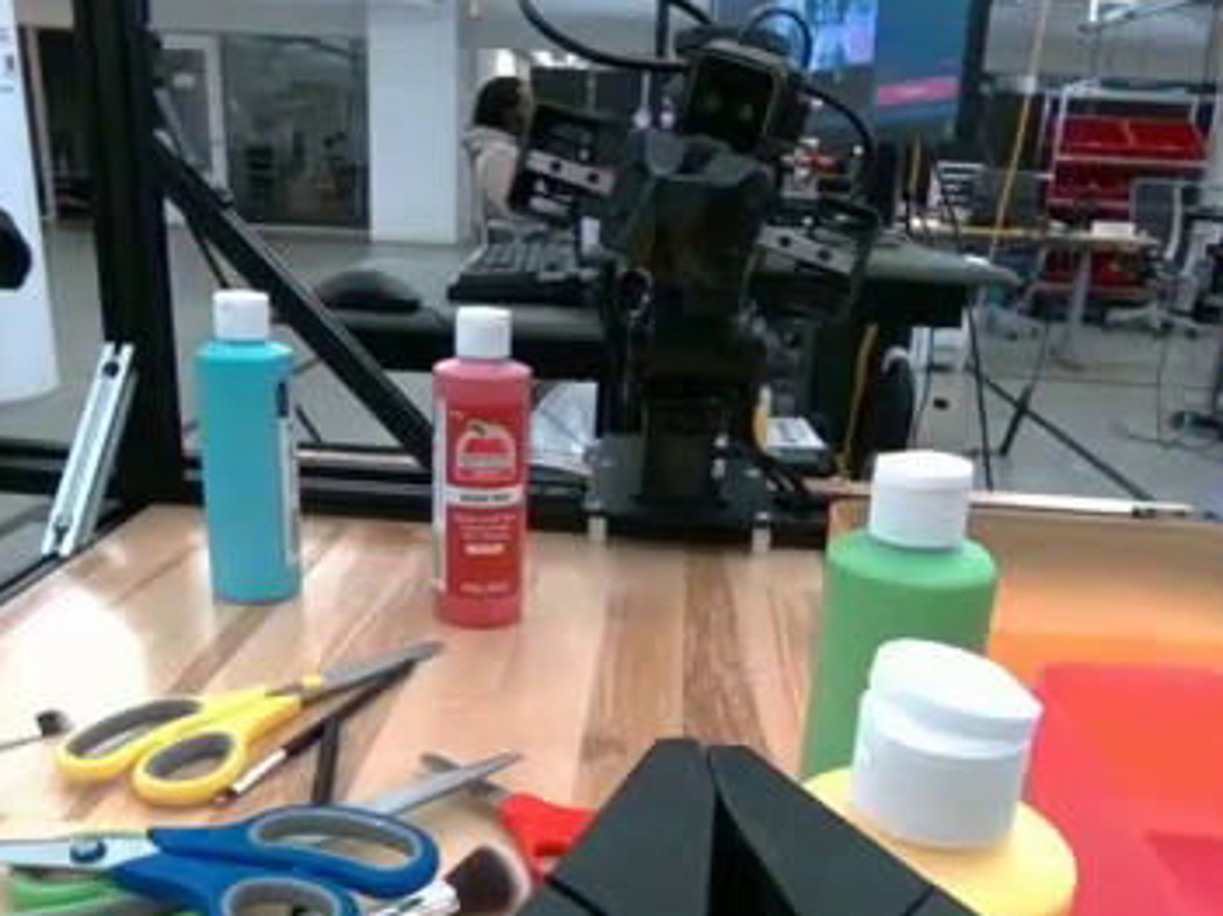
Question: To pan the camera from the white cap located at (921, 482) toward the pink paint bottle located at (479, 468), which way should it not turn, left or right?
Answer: Right

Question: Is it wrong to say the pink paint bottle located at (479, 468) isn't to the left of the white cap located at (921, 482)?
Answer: Yes

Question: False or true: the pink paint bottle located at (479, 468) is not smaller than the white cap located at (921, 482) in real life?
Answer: True

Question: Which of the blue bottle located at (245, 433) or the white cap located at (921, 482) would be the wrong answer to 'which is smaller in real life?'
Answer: The blue bottle

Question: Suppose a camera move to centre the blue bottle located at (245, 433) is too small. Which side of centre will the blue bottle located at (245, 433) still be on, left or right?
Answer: Left

